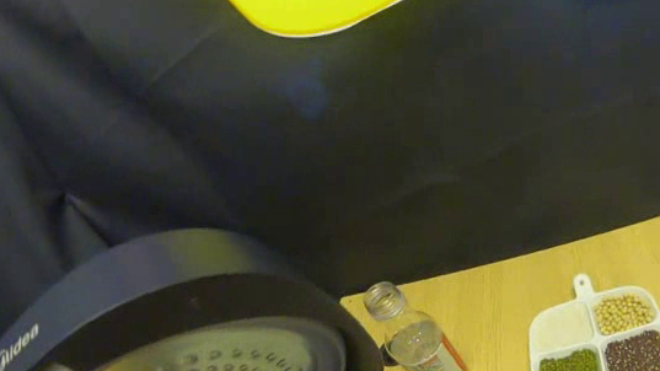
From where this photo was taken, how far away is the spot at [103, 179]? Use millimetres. 665 mm
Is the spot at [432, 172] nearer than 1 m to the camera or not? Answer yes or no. yes
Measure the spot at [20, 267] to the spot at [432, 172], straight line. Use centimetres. 89 cm
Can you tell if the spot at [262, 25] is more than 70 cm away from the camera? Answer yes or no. no
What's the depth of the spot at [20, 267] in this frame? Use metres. 0.68 m
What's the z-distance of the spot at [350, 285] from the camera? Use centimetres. 63 cm
